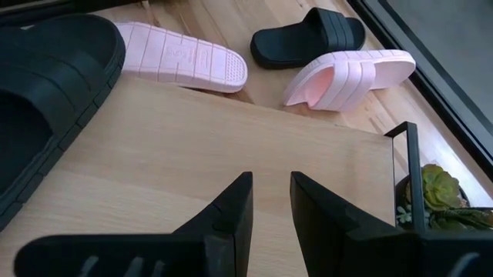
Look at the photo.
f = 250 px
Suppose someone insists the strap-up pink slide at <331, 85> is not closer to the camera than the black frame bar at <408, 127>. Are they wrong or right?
right

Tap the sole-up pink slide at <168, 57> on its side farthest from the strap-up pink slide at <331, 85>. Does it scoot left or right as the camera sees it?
right

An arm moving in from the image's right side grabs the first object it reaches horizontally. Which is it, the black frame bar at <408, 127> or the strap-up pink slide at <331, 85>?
the black frame bar

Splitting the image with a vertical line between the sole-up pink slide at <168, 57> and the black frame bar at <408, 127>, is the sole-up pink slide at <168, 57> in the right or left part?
left

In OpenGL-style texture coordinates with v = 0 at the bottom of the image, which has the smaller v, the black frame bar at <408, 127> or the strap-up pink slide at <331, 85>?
the black frame bar

